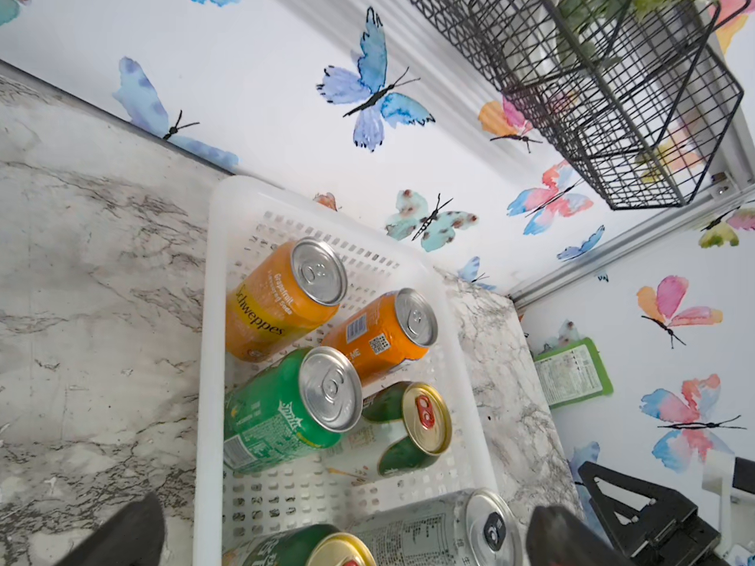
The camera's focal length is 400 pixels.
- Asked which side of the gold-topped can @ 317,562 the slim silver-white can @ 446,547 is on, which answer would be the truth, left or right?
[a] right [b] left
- a
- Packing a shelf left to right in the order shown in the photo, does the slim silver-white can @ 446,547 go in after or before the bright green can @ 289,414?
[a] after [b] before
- a
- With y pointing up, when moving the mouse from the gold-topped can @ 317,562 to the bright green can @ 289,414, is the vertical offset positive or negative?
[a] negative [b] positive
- b
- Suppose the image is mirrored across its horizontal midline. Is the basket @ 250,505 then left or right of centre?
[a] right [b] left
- b
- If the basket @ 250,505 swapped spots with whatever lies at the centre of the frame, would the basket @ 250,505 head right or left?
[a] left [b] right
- b
